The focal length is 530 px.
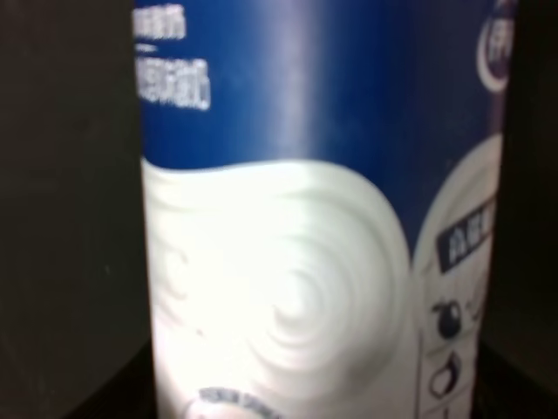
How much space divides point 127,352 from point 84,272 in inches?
1.27

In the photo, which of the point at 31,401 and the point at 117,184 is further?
the point at 31,401

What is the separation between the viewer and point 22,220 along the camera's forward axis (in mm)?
167

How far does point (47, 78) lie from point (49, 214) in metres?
0.041

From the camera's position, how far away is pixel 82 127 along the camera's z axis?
16.0 centimetres

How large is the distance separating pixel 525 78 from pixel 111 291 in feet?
0.486

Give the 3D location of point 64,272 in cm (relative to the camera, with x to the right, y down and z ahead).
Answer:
(-6.9, 2.1, 17.3)

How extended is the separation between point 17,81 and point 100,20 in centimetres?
3.0

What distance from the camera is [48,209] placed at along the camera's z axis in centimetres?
16.7

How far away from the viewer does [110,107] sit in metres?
0.159

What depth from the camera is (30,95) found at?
0.512ft

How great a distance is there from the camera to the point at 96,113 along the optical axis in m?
0.159

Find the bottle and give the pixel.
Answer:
(288,262)

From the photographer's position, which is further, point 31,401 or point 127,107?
point 31,401

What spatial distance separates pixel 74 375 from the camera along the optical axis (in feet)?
0.609

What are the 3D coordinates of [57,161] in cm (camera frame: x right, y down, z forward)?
(-6.7, -1.4, 16.3)

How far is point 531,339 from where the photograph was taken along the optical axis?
0.196 metres
